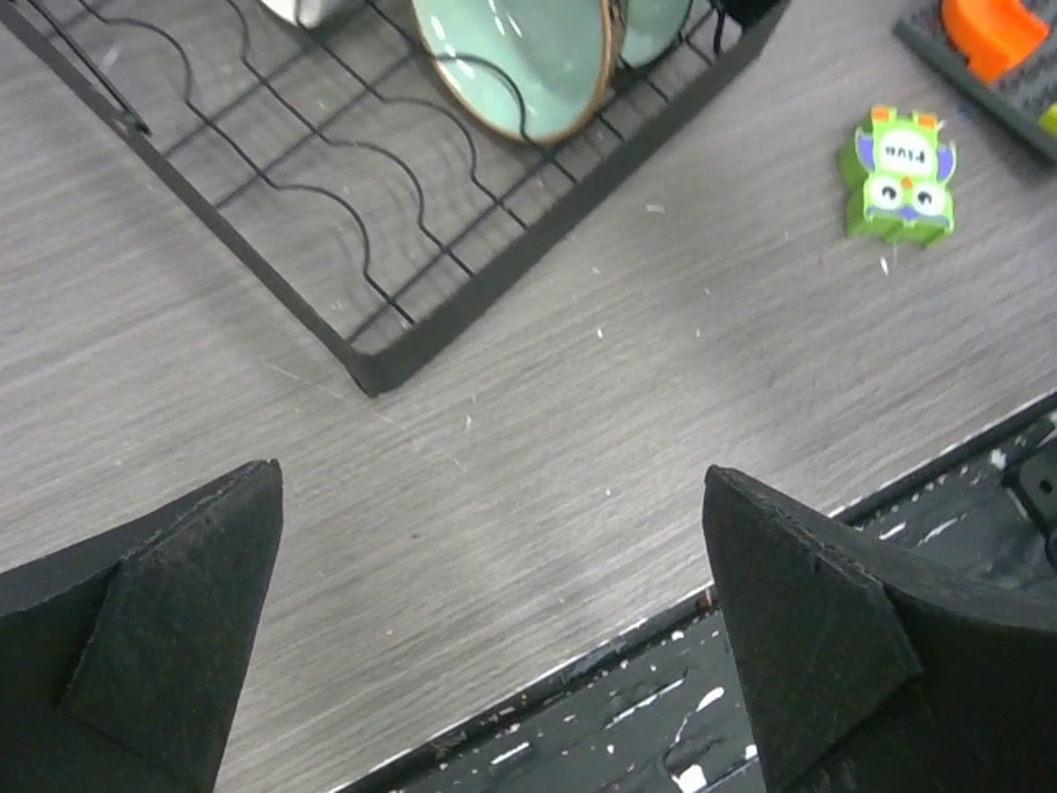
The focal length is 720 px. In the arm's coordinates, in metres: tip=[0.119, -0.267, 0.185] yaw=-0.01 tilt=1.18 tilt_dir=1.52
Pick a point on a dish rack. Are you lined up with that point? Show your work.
Dish rack: at (387, 213)
Spot straight below the gripper: (454, 559)
Offset right in the image ≈ -0.038 m
Offset up in the image ≈ 0.169 m
Image right, in the arm's axes = (cos(yaw), sin(yaw)) = (cos(-0.01), sin(-0.01)) = (1.000, -0.010)
Image up, in the arm's axes = (-sin(yaw), cos(yaw)) = (0.010, 1.000)
Move = offset right × image right + offset up × image up = -0.038 × (1.000, -0.010) + 0.169 × (0.010, 1.000) = (-0.036, 0.169) m
Goal = tip + move = (0.119, -0.267) + (-0.036, 0.169) = (0.083, -0.098) m
Distance to move = √((-0.036)² + 0.169²) = 0.173 m
Lined up (within 0.02 m)? 0.173 ≥ 0.02, so no
